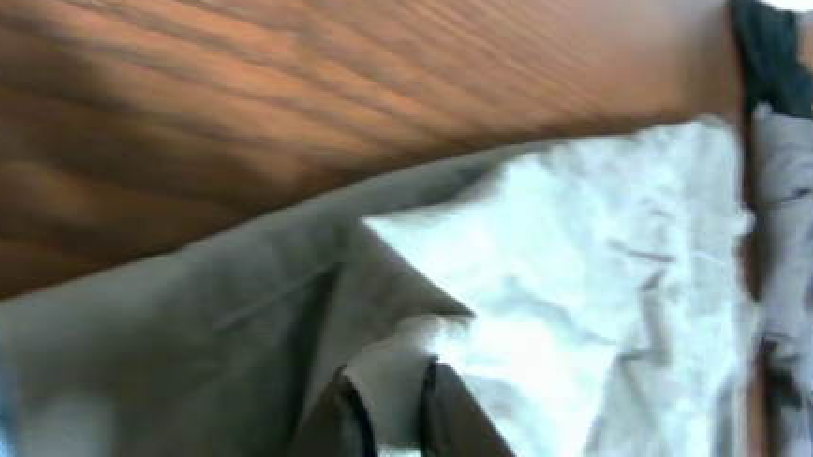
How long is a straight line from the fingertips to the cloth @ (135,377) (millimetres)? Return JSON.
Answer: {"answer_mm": 51}
